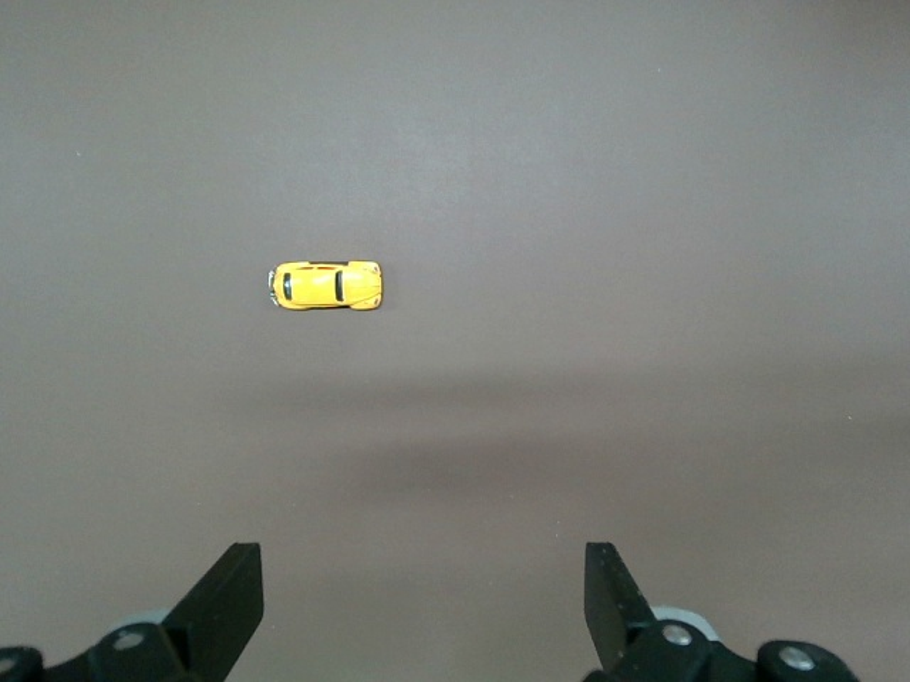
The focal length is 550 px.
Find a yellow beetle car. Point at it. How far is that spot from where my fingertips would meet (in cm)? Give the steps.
Where the fingertips would meet: at (424, 555), depth ≈ 16.4 cm
Yellow beetle car: at (327, 286), depth ≈ 52.9 cm
Forward = object depth − fingertip depth = 52.9 − 16.4 = 36.5 cm
Right of the fingertips ≈ -11.6 cm
Down from the fingertips ≈ -12.1 cm
Total distance = √(forward² + right² + down²) = √(36.5² + (-11.6)² + (-12.1)²) = 40.2 cm
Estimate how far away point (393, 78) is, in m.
0.526
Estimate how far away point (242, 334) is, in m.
0.565
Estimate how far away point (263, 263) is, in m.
0.553
